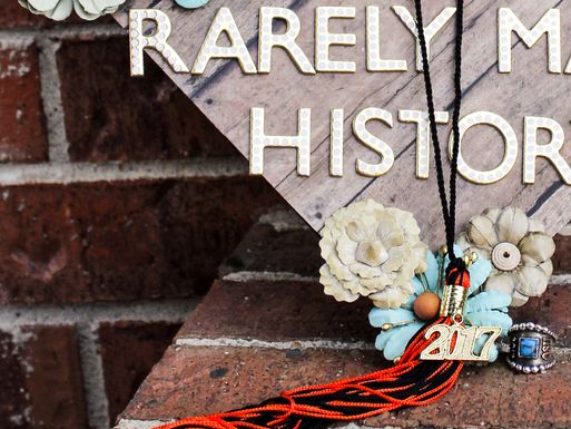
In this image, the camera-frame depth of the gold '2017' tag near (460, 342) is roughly 701 millimetres.
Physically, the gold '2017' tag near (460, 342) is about 31 millimetres in length.
